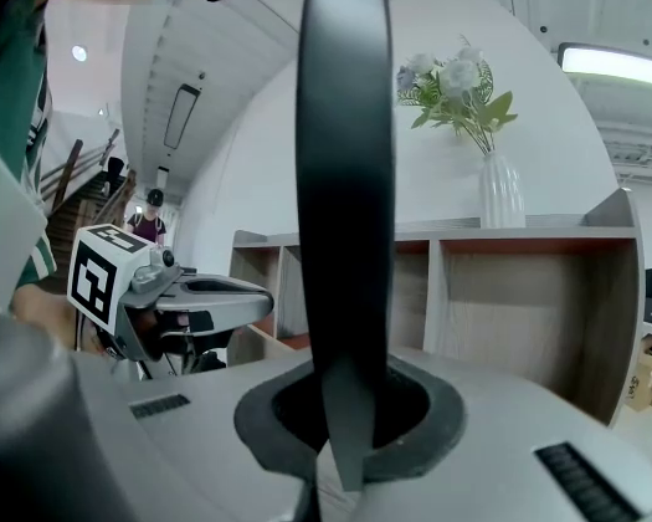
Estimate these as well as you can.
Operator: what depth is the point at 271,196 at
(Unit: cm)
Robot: Estimated at 92.1 cm.
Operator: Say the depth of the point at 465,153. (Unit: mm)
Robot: 343 mm.
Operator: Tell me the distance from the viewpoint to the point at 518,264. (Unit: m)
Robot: Roughly 0.243 m from the viewpoint.
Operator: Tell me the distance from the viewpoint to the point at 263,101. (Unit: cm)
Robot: Roughly 140.6 cm.
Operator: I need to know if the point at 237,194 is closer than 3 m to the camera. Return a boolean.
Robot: True
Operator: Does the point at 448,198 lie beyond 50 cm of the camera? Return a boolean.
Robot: False
